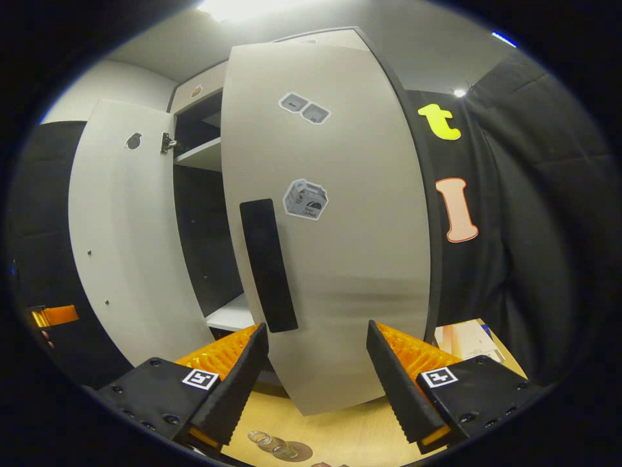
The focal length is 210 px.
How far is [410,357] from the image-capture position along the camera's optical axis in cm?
8.4

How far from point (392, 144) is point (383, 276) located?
0.21 metres

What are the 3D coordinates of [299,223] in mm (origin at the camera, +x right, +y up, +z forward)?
(-15, 15, 275)

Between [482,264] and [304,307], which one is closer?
[304,307]

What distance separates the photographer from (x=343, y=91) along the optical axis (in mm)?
245

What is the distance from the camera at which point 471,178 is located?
0.72 metres

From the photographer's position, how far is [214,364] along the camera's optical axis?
3.15 inches

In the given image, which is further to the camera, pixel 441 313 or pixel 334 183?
pixel 441 313

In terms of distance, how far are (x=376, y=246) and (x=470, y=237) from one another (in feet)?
2.50

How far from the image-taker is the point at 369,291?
277 mm

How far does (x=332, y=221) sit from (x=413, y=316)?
0.21m

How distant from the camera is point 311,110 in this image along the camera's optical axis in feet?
0.84

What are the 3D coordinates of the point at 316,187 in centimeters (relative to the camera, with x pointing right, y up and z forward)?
(0.7, 7.0, 26.7)

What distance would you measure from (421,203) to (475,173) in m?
0.84

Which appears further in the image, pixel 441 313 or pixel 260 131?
pixel 441 313

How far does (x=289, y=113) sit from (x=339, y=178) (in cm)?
13.8

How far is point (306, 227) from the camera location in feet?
0.90

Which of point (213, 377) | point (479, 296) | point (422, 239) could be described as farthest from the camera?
point (479, 296)

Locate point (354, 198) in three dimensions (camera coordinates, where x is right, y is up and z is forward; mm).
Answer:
(58, 53, 264)

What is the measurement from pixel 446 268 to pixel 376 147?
748mm

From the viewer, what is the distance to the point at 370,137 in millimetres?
252

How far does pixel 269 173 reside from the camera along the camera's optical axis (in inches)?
10.73

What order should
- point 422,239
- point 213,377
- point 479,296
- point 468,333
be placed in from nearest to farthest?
point 213,377
point 422,239
point 468,333
point 479,296
